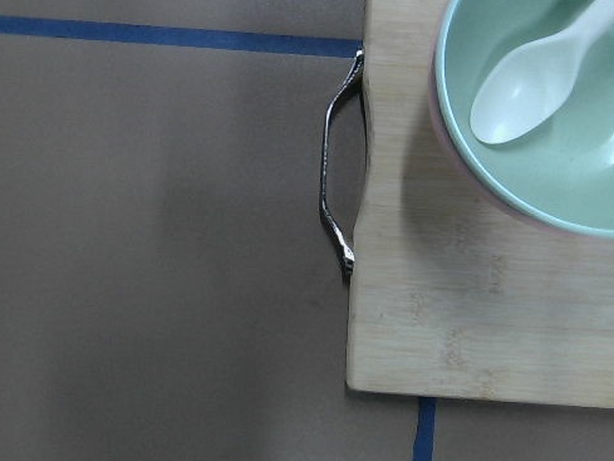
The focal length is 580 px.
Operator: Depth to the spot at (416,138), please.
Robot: 297 mm.
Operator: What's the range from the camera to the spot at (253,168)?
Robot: 308 mm.
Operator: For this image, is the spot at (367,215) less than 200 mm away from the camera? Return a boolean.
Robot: False
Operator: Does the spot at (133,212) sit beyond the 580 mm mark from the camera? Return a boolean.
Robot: False
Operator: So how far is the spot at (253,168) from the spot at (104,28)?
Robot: 111 mm.
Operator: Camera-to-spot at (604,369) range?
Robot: 296 mm.
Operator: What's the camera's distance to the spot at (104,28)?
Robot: 308 mm.
